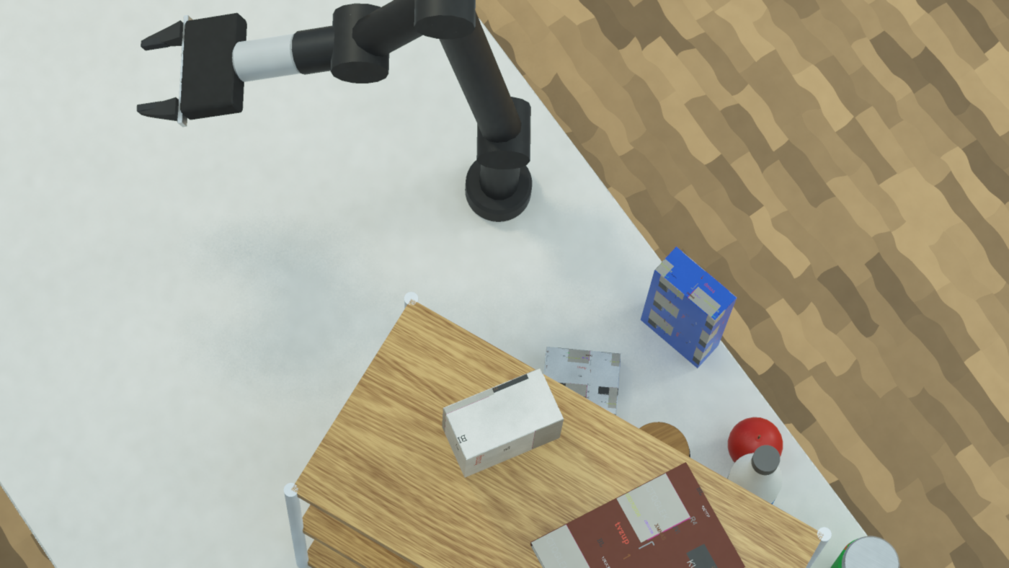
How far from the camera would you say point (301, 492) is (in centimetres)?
282.7

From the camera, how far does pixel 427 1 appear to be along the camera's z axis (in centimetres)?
273.8

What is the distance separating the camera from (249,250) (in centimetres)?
327.9

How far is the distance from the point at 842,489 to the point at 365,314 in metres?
0.927

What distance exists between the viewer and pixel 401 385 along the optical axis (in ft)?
9.405

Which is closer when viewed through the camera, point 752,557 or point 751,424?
point 752,557

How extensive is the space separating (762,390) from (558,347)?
2.476 feet

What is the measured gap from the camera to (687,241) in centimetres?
397.8

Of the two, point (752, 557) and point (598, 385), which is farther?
point (598, 385)

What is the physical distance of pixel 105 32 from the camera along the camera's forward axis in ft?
11.026

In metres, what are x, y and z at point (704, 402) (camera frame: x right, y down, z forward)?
(0.238, 0.141, 3.241)

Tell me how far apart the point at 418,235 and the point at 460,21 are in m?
0.591

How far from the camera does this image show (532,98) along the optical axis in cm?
335.4

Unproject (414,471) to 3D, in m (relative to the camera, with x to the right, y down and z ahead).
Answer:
(-0.094, 0.195, 2.838)

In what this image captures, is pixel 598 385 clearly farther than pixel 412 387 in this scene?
Yes

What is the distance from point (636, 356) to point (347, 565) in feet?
1.409

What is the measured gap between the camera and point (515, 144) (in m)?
3.094
